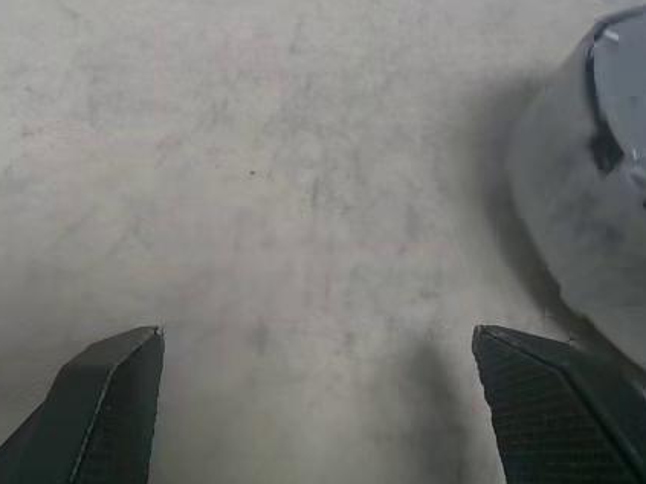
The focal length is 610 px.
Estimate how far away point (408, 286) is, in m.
0.12
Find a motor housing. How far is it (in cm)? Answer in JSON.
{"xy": [596, 216], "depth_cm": 10.6}
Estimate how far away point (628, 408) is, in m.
0.07
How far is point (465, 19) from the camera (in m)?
0.17
